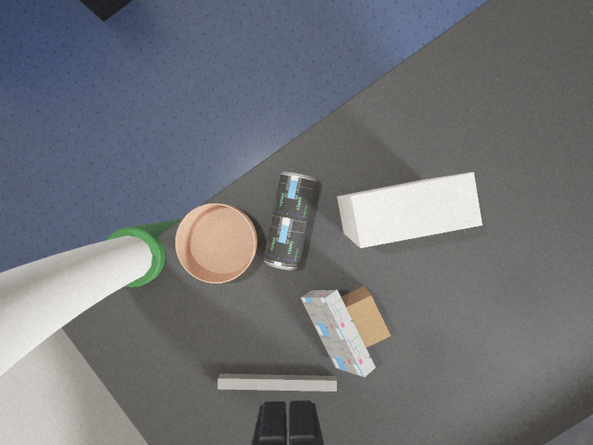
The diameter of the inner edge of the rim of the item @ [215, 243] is 10.9 cm.
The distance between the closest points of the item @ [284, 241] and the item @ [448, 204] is 3.5 cm.
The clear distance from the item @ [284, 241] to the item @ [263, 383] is 17.2 cm.
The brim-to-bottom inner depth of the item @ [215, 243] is 4.6 cm.
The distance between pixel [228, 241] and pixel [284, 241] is 10.1 cm.
